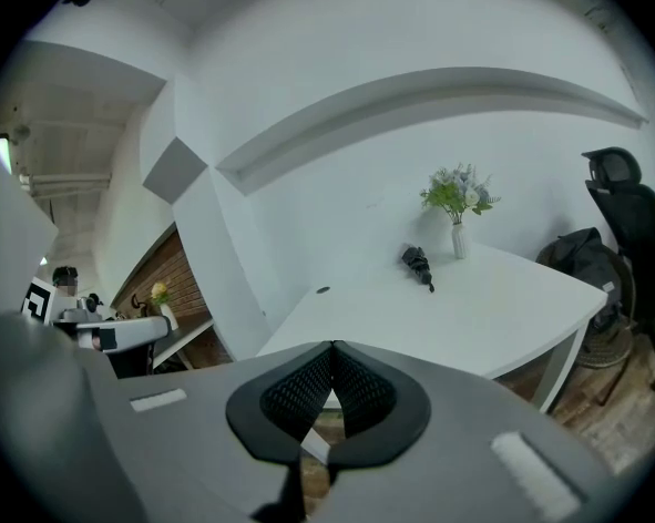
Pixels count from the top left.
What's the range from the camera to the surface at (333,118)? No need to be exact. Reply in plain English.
The surface at (333,118) has a depth from the camera of 61cm.

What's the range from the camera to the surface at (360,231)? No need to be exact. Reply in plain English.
The surface at (360,231) has a depth from the camera of 72cm.

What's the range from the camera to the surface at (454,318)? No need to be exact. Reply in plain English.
The surface at (454,318) has a depth from the camera of 28cm.

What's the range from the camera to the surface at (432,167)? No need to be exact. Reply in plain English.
The surface at (432,167) has a depth from the camera of 57cm.

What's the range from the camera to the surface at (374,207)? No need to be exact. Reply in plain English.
The surface at (374,207) has a depth from the camera of 68cm.

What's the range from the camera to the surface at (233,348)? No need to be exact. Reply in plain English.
The surface at (233,348) has a depth from the camera of 87cm.

